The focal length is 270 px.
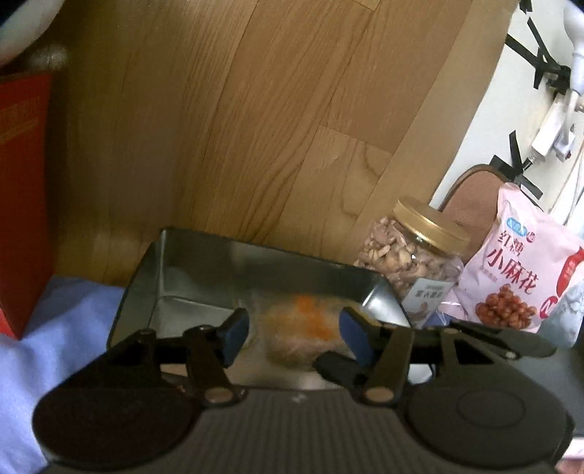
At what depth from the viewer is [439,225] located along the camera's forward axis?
0.735ft

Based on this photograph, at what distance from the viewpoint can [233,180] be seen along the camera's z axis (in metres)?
0.234

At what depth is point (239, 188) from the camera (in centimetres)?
24.1

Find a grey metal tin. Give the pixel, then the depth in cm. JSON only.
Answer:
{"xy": [256, 263], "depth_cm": 21.7}

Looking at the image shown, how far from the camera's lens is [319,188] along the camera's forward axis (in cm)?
26.2

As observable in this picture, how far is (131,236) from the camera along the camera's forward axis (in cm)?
23.1

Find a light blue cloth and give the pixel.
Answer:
(55, 328)

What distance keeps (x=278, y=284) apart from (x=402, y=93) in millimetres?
210

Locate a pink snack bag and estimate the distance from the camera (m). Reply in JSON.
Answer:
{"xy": [518, 270], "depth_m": 0.291}

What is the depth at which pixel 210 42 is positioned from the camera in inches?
5.97

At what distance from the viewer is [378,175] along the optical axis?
26.8cm

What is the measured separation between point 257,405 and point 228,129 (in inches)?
8.10

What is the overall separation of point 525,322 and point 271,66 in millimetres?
473

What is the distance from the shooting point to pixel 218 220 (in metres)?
0.256

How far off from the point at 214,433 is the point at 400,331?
7.4 cm

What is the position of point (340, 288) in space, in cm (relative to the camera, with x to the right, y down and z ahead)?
(3.8, 3.4, 24.5)

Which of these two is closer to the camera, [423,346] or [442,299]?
[423,346]

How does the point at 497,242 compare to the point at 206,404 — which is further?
the point at 497,242

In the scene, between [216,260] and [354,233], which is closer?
[216,260]

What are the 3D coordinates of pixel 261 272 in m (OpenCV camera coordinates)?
(-0.030, 0.018, 0.222)
